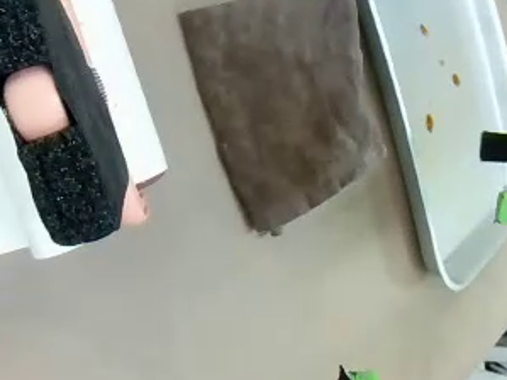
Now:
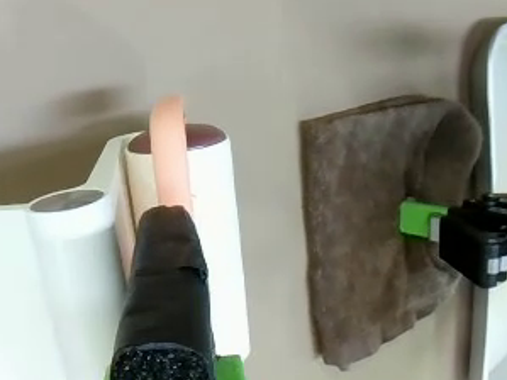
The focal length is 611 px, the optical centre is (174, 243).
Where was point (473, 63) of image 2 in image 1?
out of view
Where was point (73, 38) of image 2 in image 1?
out of view
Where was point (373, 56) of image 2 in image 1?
out of view
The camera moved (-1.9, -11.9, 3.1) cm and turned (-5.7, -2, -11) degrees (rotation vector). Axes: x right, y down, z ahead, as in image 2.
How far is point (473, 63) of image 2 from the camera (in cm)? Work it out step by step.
Same point in image 1: out of view, so can't triangulate
Depth: about 44.3 cm
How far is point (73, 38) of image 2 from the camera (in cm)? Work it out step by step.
Same point in image 1: out of view, so can't triangulate
Depth: about 25.5 cm
